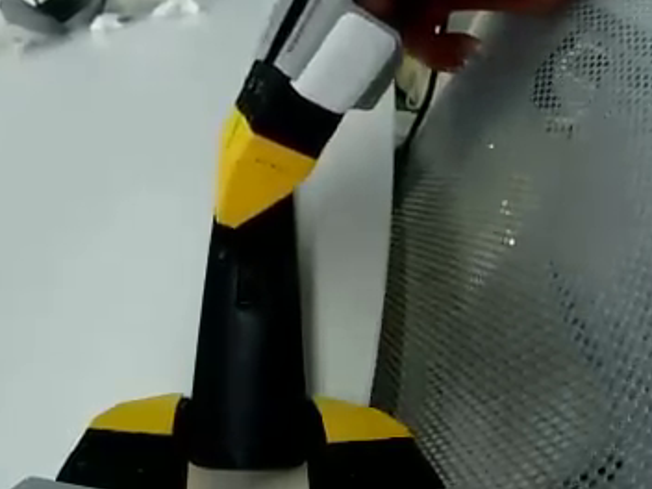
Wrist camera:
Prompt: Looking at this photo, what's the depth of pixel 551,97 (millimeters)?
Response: 133 millimeters

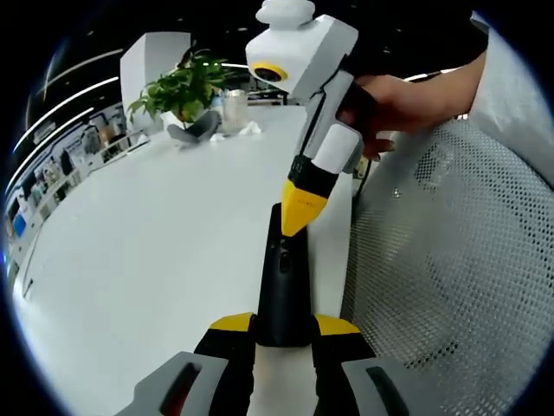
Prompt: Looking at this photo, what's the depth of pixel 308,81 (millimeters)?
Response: 107 millimeters

